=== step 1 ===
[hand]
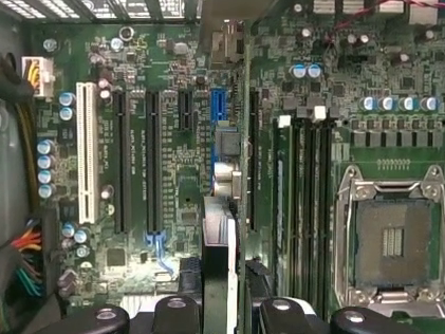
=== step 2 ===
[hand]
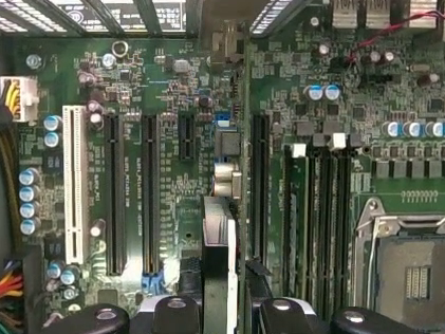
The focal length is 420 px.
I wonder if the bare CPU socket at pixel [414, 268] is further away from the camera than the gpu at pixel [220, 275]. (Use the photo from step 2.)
Yes.
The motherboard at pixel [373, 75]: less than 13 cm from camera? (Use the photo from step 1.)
No.
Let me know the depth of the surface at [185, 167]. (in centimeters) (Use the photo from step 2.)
23.6 cm.
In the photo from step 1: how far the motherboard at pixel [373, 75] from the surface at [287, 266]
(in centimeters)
Straight line: 13.6 cm.
